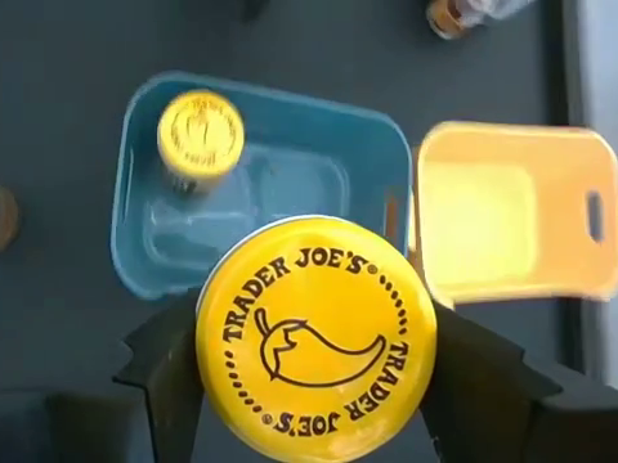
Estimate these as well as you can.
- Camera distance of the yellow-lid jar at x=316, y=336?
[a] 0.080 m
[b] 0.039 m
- [a] 0.080 m
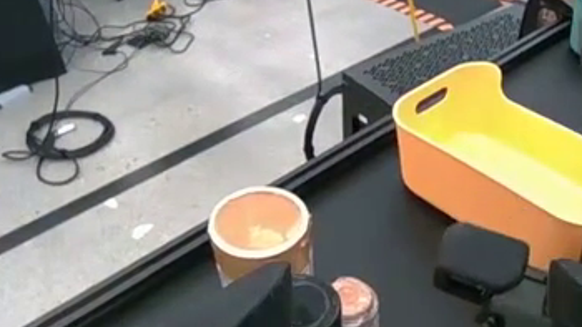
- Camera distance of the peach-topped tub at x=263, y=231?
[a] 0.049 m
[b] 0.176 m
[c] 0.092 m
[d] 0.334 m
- [d] 0.334 m
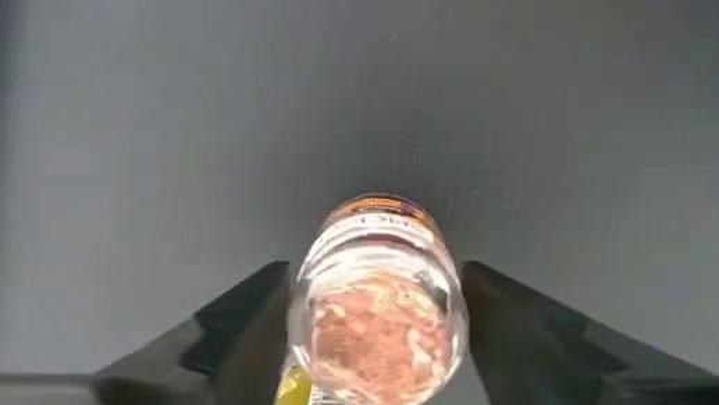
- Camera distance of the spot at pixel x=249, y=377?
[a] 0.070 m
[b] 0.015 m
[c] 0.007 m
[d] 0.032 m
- [a] 0.070 m
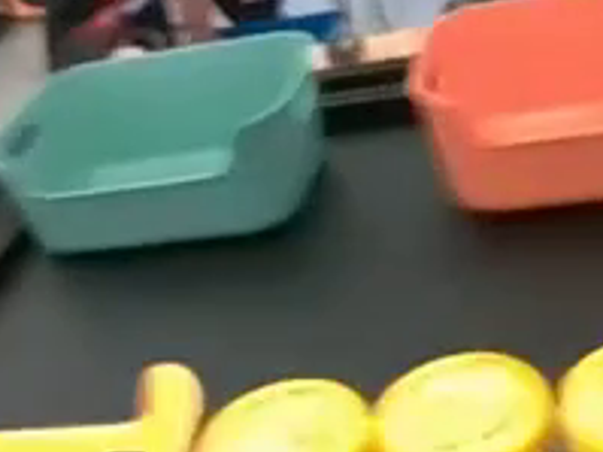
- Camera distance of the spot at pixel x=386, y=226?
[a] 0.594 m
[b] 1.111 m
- [a] 0.594 m
